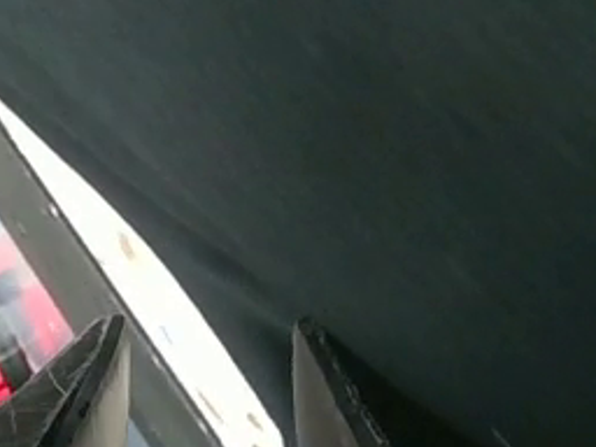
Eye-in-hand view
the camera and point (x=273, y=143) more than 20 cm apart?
no
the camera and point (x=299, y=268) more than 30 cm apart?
no
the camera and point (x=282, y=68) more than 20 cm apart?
no
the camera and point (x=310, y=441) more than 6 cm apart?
yes
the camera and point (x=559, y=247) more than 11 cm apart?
no
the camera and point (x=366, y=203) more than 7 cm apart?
yes
